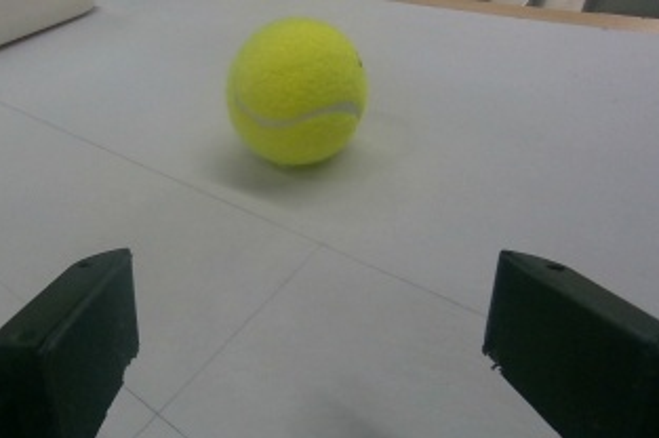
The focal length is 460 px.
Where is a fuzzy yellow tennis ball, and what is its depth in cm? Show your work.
Position in the image: (295, 87)
Edge pixels: (228, 92), (365, 92)
Size in the image = 365 - 228 = 137 px
Physical size ~ 6.0 cm
Distance = focal length * physical size / size in the image = 460 * 6.0 / 137 = 20.1 cm
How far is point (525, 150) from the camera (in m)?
0.228
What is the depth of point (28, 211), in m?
0.224
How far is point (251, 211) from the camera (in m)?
0.211
